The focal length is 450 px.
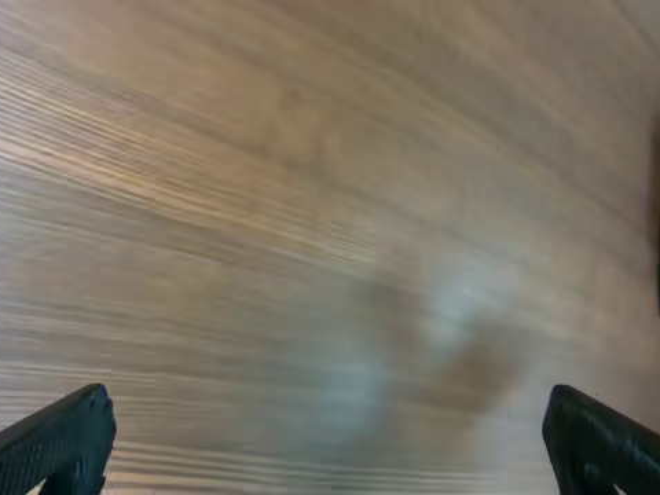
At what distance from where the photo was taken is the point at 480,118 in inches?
14.73

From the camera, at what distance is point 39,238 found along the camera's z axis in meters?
0.211

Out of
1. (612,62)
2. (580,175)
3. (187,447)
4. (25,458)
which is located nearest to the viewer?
(25,458)

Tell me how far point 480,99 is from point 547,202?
12.3 cm

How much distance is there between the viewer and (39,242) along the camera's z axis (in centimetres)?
21.1

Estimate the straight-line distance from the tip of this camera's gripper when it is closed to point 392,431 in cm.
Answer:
24.7

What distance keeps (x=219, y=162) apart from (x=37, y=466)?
0.672 feet

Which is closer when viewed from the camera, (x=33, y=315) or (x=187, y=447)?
(x=33, y=315)

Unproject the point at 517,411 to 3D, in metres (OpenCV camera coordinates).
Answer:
(0.166, 0.146, 0.392)

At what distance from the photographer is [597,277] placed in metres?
0.464

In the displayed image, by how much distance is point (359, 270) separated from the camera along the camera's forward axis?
1.007ft

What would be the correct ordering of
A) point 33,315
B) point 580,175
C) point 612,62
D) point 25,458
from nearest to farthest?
point 25,458
point 33,315
point 580,175
point 612,62

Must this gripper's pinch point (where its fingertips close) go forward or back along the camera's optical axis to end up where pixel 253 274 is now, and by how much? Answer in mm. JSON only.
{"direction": "forward", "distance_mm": 171}

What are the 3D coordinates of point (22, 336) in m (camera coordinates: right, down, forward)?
(-0.143, 0.041, 0.207)

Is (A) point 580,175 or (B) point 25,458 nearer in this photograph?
(B) point 25,458

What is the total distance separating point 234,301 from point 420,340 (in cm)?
14.8

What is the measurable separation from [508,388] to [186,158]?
32.1 cm

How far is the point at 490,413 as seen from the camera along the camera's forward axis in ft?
1.222

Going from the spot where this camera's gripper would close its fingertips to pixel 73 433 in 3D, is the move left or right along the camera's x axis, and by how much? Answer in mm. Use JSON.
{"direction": "left", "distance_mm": 46}

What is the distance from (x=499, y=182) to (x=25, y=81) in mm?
340

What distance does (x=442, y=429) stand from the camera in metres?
0.344

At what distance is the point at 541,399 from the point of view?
1.342 ft

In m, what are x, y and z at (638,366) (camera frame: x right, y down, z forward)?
(0.356, 0.137, 0.507)

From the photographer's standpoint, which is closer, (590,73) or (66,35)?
(66,35)

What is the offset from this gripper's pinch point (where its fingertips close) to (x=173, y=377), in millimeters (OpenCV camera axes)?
(-84, 37, 147)

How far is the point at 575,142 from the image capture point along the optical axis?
0.447 meters

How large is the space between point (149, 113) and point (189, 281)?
0.093m
